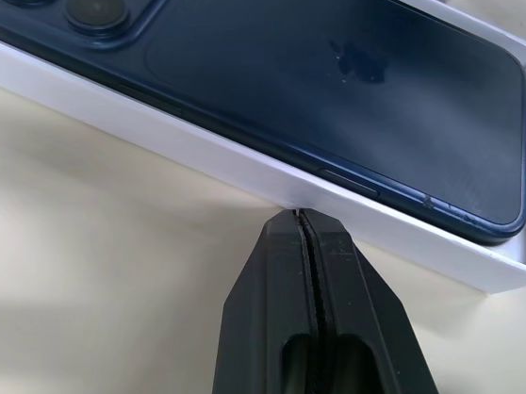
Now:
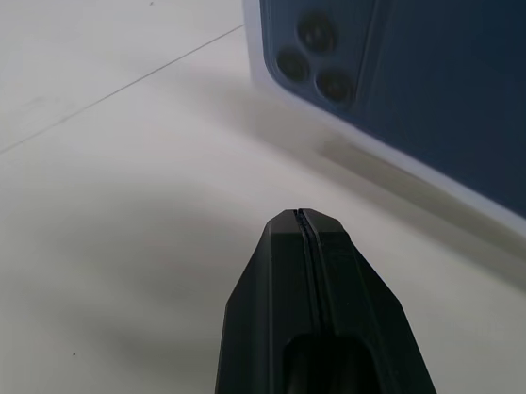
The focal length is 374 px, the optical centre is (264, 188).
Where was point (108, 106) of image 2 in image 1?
out of view
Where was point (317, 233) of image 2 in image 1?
on the gripper
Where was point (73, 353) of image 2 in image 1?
out of view
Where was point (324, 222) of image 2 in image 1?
on the gripper
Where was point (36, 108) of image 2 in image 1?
out of view
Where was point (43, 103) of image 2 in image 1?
out of view
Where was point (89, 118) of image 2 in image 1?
out of view
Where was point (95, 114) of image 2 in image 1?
out of view
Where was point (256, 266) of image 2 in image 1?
on the gripper
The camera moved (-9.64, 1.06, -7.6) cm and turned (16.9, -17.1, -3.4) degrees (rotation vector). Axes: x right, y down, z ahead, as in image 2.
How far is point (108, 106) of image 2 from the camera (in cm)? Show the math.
Match in image 1: out of view, so can't triangulate
Depth by eye ≈ 23.8 cm
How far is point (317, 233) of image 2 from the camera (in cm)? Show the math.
Match in image 1: it moves with the camera, so can't triangulate
Depth by eye ≈ 7.6 cm
